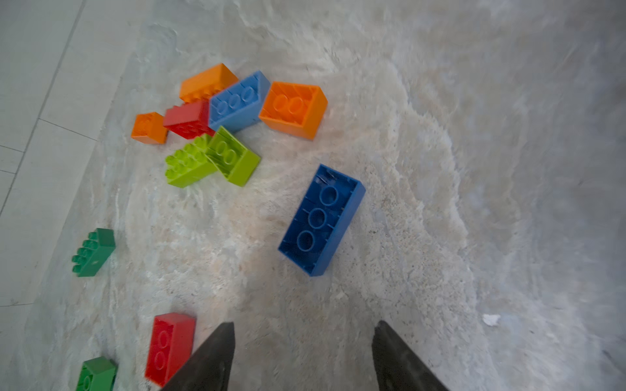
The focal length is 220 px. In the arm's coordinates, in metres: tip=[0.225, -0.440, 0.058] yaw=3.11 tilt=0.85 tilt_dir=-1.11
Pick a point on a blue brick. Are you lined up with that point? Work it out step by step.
Blue brick: at (238, 103)
Where the gripper would land, going straight down: (342, 308)
Gap right in the picture ≈ -0.082 m
Gap up in the picture ≈ 0.156 m
Picture right, in the arm's axes = (cos(yaw), sin(yaw)) = (cos(3.11), sin(3.11)) = (-1.000, 0.032)
Picture up, in the arm's axes = (-sin(yaw), cos(yaw)) = (-0.032, -1.000)
Move = gap right × picture right + gap up × picture up = -0.082 × (-1.000, 0.032) + 0.156 × (-0.032, -1.000) = (0.077, -0.159) m
Target = tip + move = (0.225, -0.440) + (0.077, -0.159) = (0.302, -0.599) m
Length of the move = √(0.077² + (-0.159)²) = 0.177 m
Lined up (within 0.02 m)? 0.177 ≥ 0.02, so no
